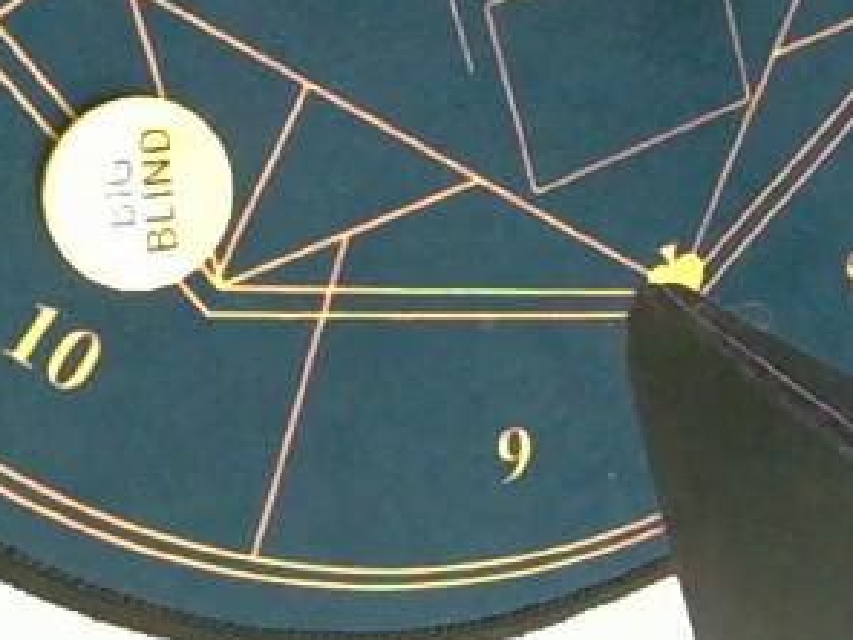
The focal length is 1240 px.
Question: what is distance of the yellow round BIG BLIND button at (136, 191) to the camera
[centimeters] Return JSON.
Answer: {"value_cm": 32.3}

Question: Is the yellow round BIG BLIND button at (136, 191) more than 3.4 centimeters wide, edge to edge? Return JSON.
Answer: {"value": true}

